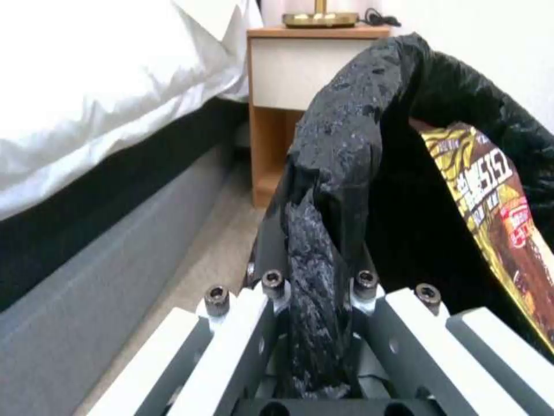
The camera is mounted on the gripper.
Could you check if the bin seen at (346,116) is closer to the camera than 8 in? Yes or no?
Yes.
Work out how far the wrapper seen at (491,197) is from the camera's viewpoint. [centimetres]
15.8 cm.
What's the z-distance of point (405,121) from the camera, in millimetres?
165 mm.
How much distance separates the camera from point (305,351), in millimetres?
85 mm.
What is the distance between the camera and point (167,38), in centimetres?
56.0 cm.
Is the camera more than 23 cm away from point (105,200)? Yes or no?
Yes.
